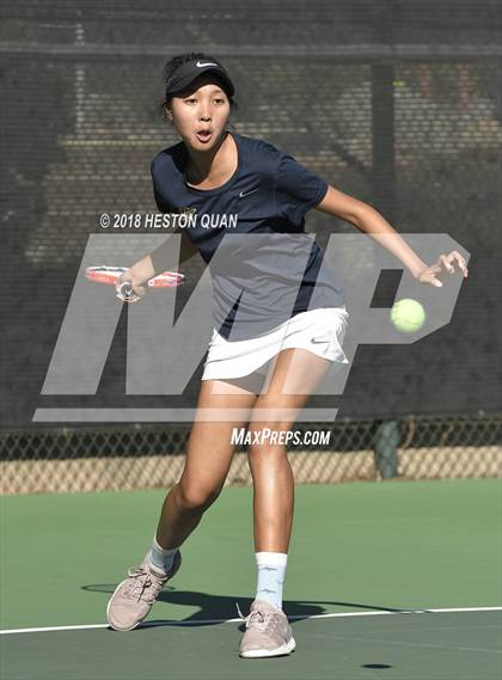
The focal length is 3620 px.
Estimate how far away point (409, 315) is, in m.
13.703
